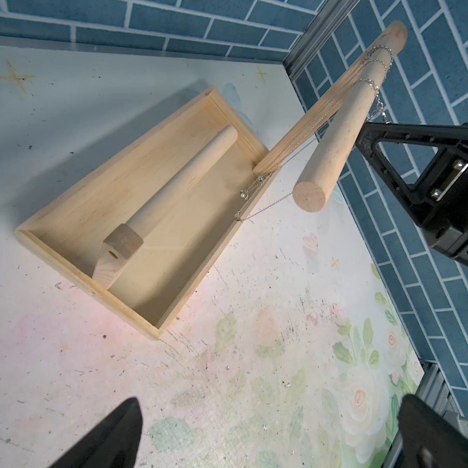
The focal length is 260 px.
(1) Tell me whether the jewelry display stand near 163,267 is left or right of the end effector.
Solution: left
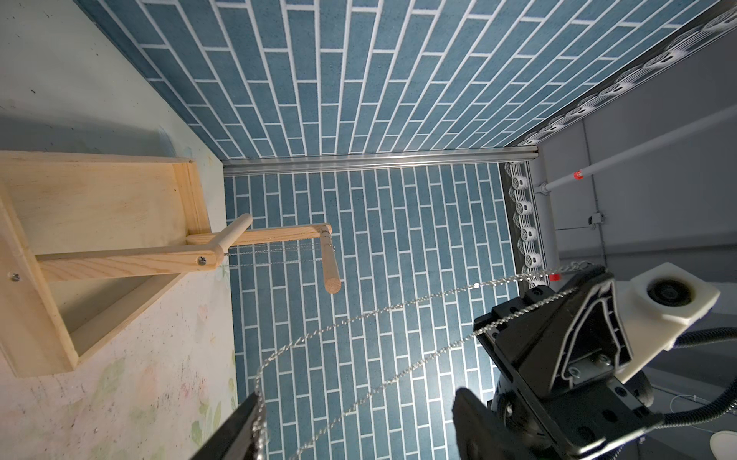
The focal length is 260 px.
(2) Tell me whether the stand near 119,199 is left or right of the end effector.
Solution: left
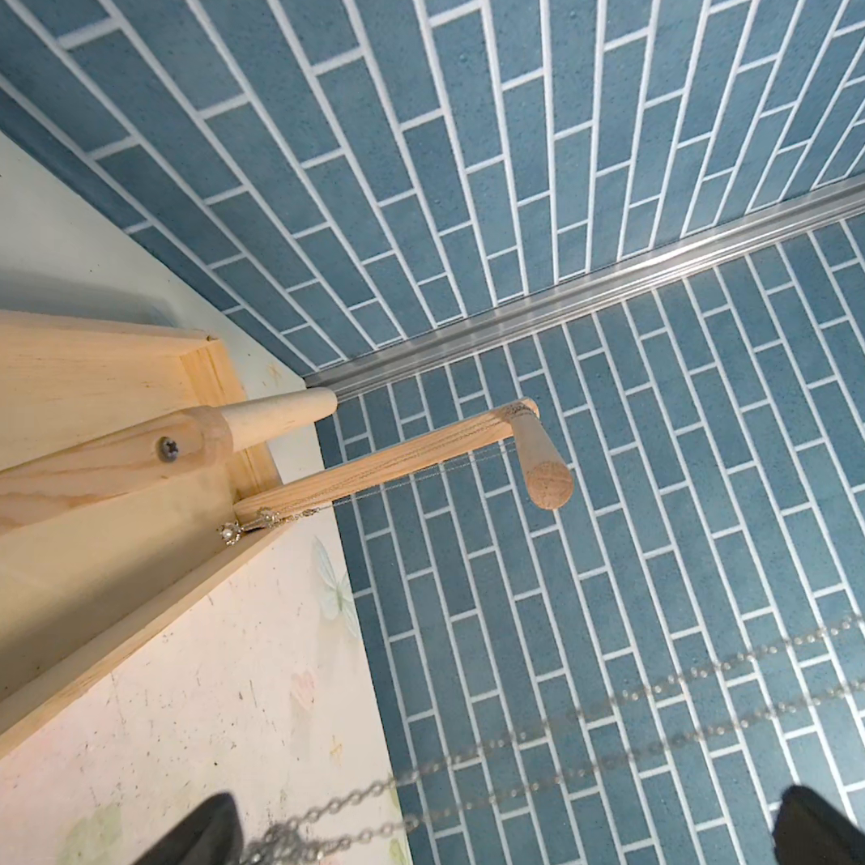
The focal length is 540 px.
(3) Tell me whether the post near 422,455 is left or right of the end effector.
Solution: left
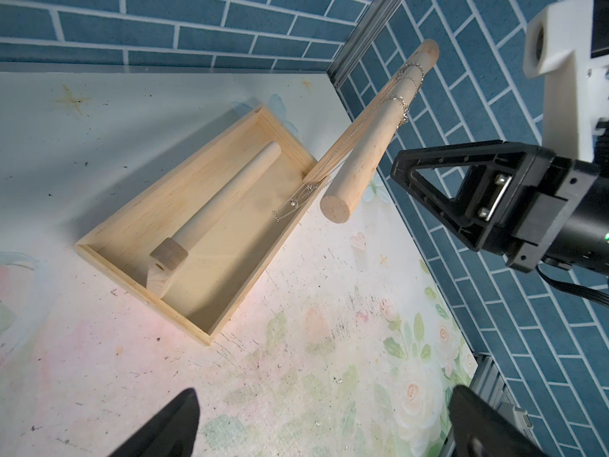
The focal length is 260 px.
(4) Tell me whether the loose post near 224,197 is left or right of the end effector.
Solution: left
